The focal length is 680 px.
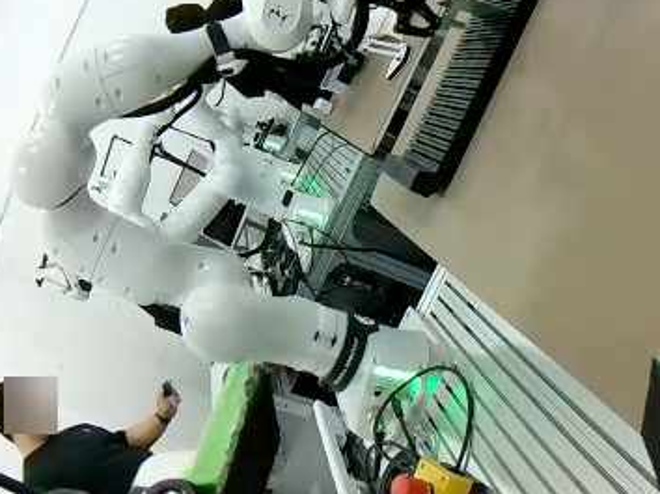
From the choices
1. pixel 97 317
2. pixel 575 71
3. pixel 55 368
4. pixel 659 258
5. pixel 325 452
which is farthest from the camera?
pixel 97 317

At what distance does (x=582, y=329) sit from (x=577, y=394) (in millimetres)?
251

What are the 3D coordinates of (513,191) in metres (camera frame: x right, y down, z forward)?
(0.200, -0.060, 0.714)

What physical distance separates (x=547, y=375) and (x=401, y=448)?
290mm

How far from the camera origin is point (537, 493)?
2.336 feet

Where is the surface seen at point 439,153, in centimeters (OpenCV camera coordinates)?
(14.7, -12.6, 89.5)

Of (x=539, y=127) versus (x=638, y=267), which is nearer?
(x=638, y=267)

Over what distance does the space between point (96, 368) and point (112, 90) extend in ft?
13.313

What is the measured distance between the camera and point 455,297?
1.092 m

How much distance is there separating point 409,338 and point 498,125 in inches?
16.15

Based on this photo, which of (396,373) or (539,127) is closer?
(539,127)

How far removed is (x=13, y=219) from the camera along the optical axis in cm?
519.0

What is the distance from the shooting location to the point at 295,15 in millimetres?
921

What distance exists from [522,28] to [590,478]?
58.4 cm

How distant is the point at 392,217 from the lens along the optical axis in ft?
3.516

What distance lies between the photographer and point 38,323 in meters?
4.736

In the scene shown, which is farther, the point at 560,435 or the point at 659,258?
the point at 560,435

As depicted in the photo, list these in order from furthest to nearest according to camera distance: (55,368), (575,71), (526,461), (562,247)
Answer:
(55,368) → (526,461) → (575,71) → (562,247)

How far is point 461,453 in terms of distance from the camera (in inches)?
34.59

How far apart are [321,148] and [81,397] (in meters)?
2.565

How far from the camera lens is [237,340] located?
0.978m

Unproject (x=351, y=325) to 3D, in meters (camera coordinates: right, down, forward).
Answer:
(0.032, 0.123, 1.052)

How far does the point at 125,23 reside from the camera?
4.696 meters
